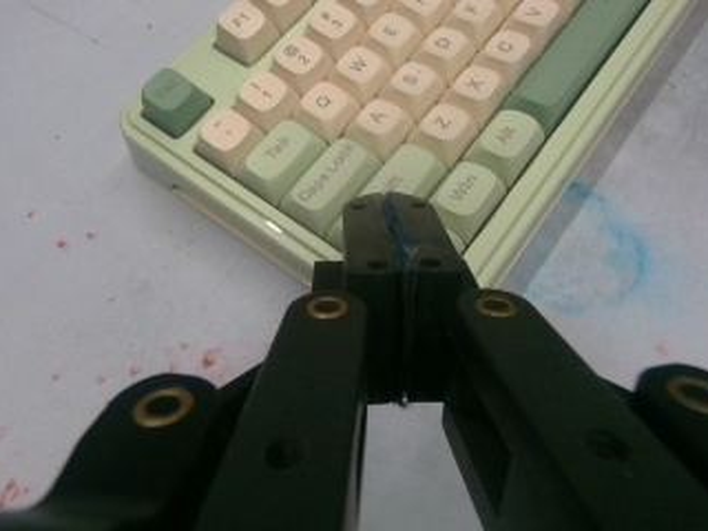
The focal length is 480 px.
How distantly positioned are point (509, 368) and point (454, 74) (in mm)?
127

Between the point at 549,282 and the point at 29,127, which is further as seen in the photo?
the point at 29,127

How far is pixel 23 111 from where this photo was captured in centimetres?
22.4

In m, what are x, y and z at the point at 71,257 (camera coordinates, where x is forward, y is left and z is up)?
(0.187, 0.110, 0.003)

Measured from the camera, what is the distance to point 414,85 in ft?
0.519

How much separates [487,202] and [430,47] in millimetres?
62

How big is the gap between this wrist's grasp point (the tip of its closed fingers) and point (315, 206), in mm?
43

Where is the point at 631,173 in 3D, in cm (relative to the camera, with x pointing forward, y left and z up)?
(16.8, -9.8, 3.3)

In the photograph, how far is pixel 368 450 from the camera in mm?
144

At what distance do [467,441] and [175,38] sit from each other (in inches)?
9.04

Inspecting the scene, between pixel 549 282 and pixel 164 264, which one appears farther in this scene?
pixel 164 264

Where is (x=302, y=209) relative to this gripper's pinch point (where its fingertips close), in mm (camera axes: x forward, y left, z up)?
(39, 22, 13)

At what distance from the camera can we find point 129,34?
0.773 ft

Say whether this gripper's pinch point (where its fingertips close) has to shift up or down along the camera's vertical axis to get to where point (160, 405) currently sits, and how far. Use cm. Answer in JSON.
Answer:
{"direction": "down", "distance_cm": 2.3}

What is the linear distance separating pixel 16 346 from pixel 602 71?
8.98 inches

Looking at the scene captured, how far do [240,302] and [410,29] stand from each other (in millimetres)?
113

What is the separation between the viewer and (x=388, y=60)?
16.7 centimetres

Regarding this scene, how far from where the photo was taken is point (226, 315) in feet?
0.552

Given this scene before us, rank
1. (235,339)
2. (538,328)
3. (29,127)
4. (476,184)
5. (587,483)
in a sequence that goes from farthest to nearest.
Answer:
(29,127), (235,339), (476,184), (538,328), (587,483)

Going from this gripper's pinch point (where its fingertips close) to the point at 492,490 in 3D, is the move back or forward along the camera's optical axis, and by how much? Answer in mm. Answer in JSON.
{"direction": "back", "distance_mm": 37}

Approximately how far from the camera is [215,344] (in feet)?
0.540

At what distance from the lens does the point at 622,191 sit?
166 millimetres

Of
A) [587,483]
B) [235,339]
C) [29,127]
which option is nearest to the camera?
[587,483]

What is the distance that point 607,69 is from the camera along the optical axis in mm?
161

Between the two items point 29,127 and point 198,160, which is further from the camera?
point 29,127

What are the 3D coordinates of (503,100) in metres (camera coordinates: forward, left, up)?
(0.159, -0.050, 0.055)

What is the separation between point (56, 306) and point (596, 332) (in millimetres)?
189
